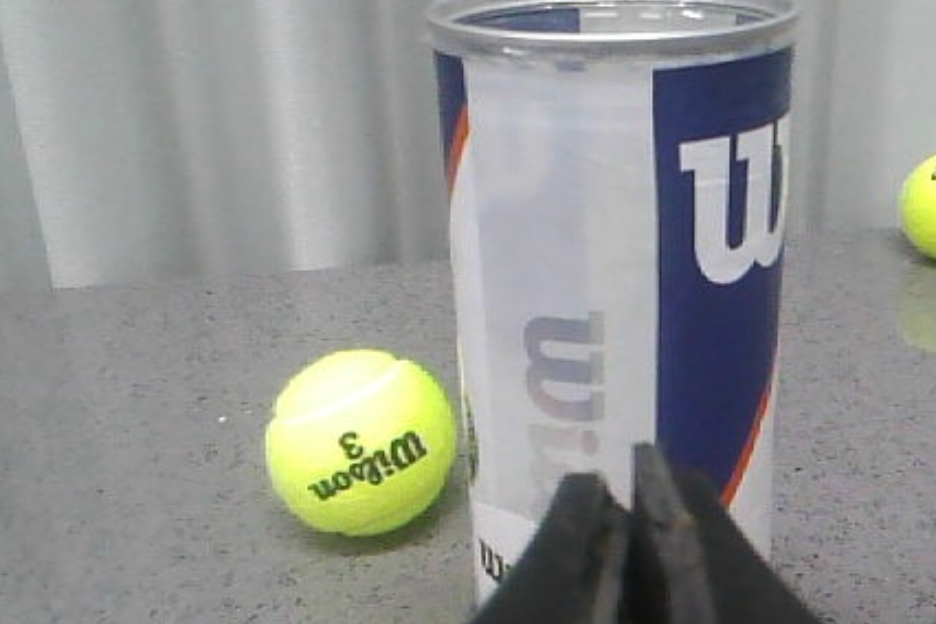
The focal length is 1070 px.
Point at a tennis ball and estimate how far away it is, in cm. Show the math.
Pixel: (363, 438)
Edges: (360, 350), (360, 535)
Apparent size = 535 - 350 = 185 px
Actual size ~ 6.6 cm
Distance from the camera = focal length * actual size / apparent size = 1070 * 6.6 / 185 = 38.2 cm
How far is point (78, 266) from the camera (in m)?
0.637
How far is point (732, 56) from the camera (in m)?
0.196
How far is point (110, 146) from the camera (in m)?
0.623
